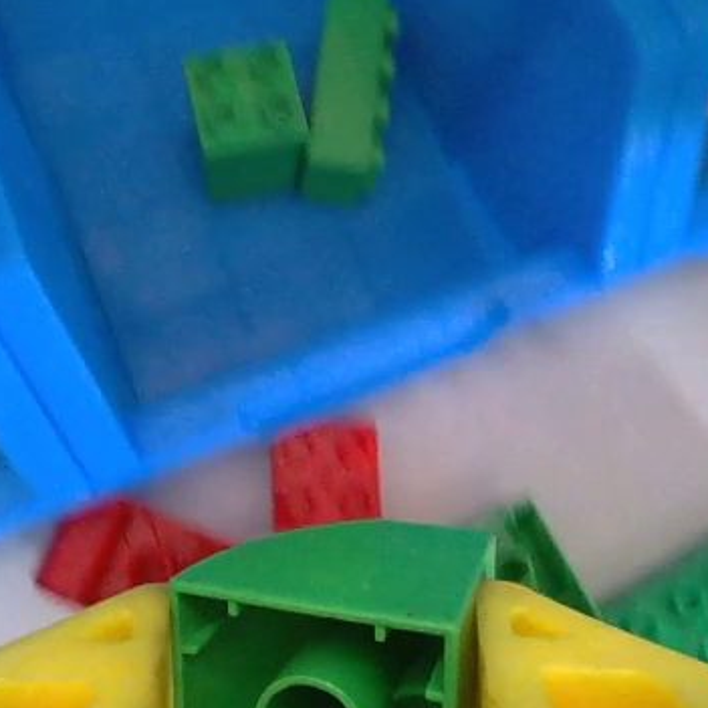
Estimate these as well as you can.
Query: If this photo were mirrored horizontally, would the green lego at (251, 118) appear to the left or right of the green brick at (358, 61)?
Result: right
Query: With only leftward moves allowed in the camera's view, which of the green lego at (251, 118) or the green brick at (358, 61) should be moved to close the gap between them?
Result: the green brick
